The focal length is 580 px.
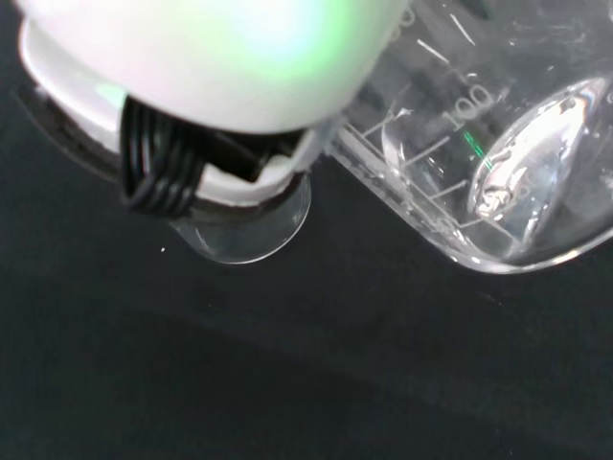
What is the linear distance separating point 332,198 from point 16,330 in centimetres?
15.8

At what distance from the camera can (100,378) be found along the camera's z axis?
0.827ft

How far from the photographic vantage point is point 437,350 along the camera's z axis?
226 mm

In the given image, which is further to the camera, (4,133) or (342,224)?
(4,133)

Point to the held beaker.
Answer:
(499, 163)

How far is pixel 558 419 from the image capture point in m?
0.206

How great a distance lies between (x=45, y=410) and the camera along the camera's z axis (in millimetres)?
251

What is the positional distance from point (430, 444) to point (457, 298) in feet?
0.186

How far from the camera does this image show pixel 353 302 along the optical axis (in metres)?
0.243

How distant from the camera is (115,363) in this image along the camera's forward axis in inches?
9.98

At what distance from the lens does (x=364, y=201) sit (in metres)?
0.263

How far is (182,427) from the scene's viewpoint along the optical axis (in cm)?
23.4

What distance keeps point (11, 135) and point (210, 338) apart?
0.595 feet

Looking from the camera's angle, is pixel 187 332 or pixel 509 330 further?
pixel 187 332

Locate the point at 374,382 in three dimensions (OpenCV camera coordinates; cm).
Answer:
(2.5, 5.9, 22.6)

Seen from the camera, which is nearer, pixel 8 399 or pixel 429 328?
pixel 429 328

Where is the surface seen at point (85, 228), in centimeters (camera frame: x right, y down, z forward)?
(-11.1, -0.1, 29.1)

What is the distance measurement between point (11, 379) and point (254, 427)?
0.379ft
